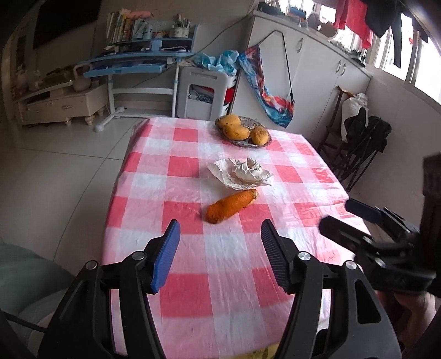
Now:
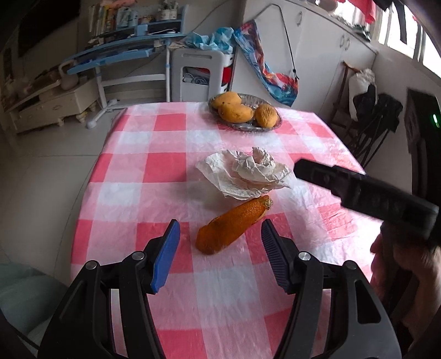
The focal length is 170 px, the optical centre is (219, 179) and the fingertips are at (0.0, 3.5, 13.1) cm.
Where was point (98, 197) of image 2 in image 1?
[132, 182]
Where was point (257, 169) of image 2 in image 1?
[249, 171]
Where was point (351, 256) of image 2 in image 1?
[320, 240]
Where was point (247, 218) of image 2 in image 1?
[241, 201]
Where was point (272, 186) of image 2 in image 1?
[258, 183]
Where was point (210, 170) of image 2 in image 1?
[217, 169]
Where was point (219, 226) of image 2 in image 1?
[222, 204]
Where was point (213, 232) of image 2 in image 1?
[218, 208]
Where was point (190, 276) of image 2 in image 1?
[201, 236]
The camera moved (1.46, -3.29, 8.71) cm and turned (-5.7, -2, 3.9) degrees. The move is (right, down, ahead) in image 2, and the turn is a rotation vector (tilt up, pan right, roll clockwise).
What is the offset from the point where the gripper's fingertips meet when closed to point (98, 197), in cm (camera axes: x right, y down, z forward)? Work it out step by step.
Same point in image 1: (132, 182)
Lens distortion: too large to triangulate
Depth by eye: about 16.9 cm
Right of the camera: about -14.7 cm
Down from the camera: about 2.2 cm
From the fingertips = (right, down, depth) - fingertips = (-14.7, 2.2, 16.9) - (0.0, 3.5, 13.1) = (-14.7, -1.3, 3.8) cm
Is that point where the fingertips would close? no
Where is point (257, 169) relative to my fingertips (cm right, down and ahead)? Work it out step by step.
Same point in image 1: (249, 171)
Lens distortion: small
Without the rotation = (249, 171) rotated by (5.7, 2, -3.9) degrees = (254, 152)
Parallax in y = 152 - 169 = -17 px
Pixels from centre = 152 - 179 = -27 px
Depth = (focal length * move down - pixels from centre * move ahead) / parallax = (170 * (-3.29) - (-27) * 8.71) / (-17) = (-559.3 - (-235.17)) / (-17) = -324.13 / (-17) = 19.1 cm
Right of the camera: about 4.4 cm
Down from the camera: about -1.2 cm
From the fingertips = (right, down, depth) - fingertips = (4.4, -1.2, 19.1) - (0.0, 3.5, 13.1) = (4.4, -4.7, 6.0) cm
Is that point where the fingertips would close? no
